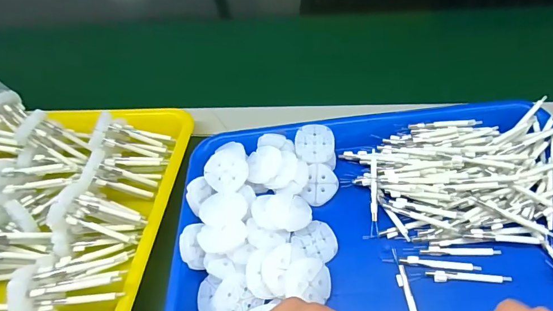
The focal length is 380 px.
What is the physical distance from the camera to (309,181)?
1.068ft

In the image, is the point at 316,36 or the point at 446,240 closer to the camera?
the point at 446,240

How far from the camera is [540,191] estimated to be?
289 mm

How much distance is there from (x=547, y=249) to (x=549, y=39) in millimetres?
542

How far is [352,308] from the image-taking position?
273 millimetres

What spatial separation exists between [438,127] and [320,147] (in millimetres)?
110

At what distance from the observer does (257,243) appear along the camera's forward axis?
0.965 feet

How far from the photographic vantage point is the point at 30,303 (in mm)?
271

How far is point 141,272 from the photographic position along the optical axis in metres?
0.295

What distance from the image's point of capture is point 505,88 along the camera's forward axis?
730 mm

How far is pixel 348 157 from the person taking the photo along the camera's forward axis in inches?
13.46

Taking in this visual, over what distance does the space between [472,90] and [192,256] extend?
727 millimetres

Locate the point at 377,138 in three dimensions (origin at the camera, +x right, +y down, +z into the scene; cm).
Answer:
(9.3, -1.6, 33.7)

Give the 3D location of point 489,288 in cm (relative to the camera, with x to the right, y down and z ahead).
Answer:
(15.4, 9.7, 26.0)

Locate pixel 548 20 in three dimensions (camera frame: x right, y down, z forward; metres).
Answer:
(0.477, -0.237, 0.603)

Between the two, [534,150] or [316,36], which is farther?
[316,36]

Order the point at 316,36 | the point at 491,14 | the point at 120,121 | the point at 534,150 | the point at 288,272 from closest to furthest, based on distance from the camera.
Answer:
1. the point at 288,272
2. the point at 534,150
3. the point at 120,121
4. the point at 491,14
5. the point at 316,36

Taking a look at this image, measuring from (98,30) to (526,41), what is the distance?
1037 millimetres

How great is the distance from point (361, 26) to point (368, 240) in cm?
61.1

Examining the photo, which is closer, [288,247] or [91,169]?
[288,247]

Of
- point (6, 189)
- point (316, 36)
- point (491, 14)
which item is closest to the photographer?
point (6, 189)

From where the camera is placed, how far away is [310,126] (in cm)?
34.0

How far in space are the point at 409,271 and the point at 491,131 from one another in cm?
14.7
